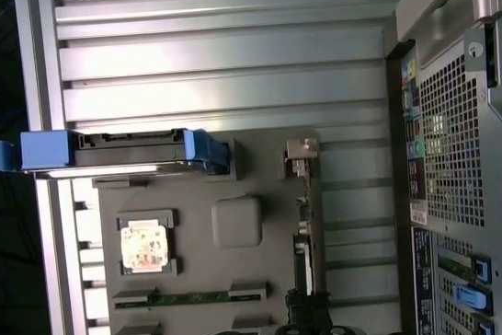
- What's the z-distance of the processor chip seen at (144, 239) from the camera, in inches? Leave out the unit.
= 13.4
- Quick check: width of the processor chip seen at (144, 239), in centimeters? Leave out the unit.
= 4.4
